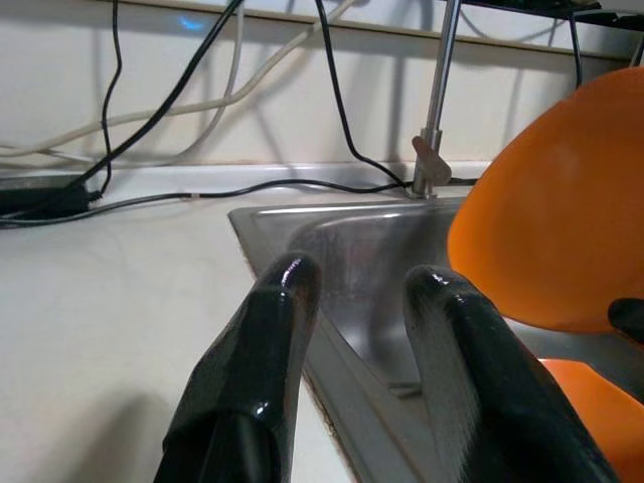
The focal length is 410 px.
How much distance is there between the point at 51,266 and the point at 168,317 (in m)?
0.13

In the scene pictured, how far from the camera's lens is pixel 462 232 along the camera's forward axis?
44.2 centimetres

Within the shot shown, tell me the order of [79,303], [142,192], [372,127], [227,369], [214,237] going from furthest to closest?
[372,127] → [142,192] → [214,237] → [79,303] → [227,369]

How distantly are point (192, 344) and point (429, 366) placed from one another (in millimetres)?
177

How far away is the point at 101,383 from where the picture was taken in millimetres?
199

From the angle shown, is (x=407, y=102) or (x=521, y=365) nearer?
(x=521, y=365)

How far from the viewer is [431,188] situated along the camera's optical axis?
1.775 feet

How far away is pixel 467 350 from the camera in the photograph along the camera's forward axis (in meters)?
0.07

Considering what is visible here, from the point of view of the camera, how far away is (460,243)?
43.8 centimetres

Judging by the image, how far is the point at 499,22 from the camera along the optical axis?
1.787 ft

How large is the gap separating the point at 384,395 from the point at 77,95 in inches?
16.76

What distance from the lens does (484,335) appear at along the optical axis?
0.07 metres

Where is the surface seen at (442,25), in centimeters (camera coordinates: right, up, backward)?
(15.0, 27.3, -51.9)

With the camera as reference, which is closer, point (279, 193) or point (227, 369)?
point (227, 369)

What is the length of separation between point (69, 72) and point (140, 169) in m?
0.12

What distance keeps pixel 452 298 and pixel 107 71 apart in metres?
0.46

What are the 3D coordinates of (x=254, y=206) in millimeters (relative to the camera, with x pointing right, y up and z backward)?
(-81, 40, -480)

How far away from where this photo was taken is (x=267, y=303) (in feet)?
0.24

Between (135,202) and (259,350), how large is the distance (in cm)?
43.6

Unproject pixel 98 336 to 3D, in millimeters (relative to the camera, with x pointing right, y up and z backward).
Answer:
(-130, -55, -236)

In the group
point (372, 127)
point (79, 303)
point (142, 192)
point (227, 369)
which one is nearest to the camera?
point (227, 369)

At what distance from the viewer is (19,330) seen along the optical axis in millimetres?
239

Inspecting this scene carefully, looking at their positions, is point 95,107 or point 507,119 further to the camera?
point 507,119
